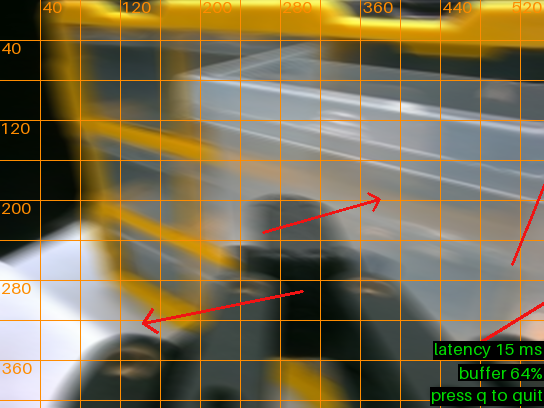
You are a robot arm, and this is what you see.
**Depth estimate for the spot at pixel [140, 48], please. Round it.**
About 29 centimeters

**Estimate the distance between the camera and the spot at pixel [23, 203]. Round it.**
About 130 centimeters

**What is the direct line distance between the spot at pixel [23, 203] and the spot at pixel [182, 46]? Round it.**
About 136 centimeters

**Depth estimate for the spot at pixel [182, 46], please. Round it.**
About 25 centimeters

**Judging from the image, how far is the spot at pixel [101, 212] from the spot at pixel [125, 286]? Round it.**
About 9 centimeters

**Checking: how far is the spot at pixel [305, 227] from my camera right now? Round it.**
About 10 centimeters

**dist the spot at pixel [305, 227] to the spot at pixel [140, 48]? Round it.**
About 25 centimeters

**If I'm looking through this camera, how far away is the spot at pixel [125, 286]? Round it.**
About 43 centimeters

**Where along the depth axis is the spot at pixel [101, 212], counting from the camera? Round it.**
About 39 centimeters

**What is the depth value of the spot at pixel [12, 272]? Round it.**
About 47 centimeters

